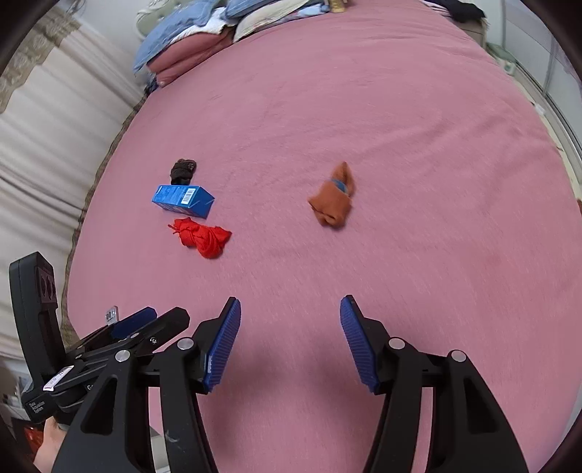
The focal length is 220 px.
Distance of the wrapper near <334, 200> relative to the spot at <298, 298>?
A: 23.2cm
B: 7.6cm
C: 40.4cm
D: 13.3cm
D
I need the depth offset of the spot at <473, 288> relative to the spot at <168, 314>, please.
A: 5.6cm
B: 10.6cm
A
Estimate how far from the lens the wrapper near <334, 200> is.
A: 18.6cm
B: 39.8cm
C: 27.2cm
C
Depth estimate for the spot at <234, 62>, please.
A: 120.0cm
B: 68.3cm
B
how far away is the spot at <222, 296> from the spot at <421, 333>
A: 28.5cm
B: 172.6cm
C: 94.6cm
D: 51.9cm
A
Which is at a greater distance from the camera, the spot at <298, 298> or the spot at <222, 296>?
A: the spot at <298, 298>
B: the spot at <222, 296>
B
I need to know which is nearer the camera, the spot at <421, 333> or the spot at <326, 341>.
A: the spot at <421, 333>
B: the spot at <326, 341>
A
